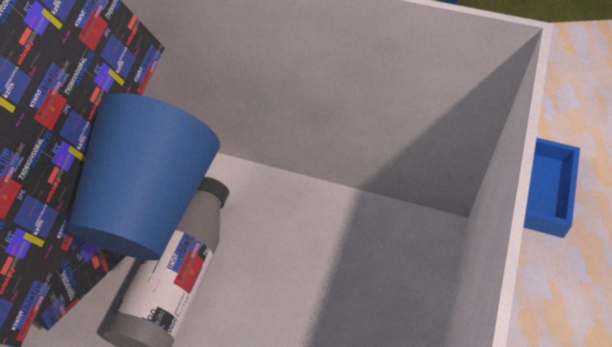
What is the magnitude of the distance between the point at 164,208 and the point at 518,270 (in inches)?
12.21

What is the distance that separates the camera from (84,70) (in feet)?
1.20

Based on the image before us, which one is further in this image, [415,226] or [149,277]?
[415,226]

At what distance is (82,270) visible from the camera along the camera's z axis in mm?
427

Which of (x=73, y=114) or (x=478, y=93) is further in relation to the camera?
(x=478, y=93)

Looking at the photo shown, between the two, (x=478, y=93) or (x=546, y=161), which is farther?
(x=546, y=161)

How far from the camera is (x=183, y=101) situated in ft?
1.72

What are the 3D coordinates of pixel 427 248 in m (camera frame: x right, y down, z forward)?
(0.103, 0.063, 0.511)

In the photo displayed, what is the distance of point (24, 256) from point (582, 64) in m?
0.56

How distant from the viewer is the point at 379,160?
50.1cm

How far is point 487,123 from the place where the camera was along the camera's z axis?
425 millimetres

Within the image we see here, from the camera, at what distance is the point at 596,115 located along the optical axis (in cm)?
59.1

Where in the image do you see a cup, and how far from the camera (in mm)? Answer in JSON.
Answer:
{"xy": [140, 174], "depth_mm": 328}

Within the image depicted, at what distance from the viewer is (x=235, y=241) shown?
51.9cm

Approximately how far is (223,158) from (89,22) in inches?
8.84

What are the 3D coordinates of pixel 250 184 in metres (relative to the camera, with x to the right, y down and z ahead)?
(-0.051, 0.010, 0.551)

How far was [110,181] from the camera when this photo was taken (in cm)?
32.6

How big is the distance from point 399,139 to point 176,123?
197mm
